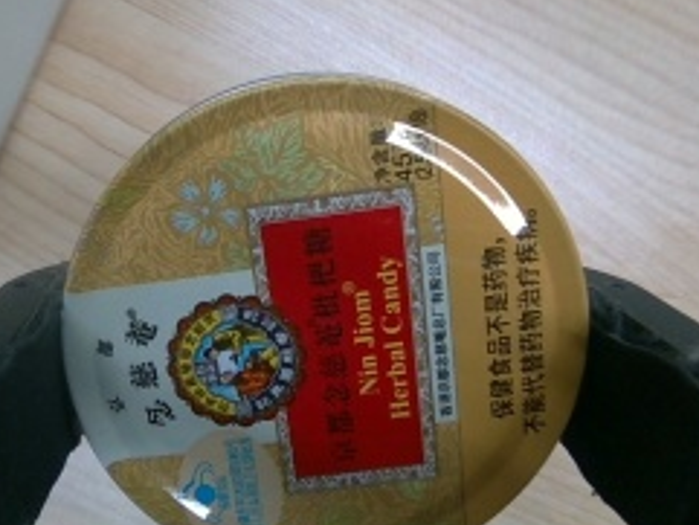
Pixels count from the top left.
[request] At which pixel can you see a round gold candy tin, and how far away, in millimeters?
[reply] x=320, y=323, 78 mm
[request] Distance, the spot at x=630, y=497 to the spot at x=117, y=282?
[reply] 69 mm
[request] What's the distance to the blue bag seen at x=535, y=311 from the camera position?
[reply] Can't see any blue bag
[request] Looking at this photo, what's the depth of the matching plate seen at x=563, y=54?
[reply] Not in this picture
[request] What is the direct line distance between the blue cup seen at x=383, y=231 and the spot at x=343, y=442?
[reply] Not visible
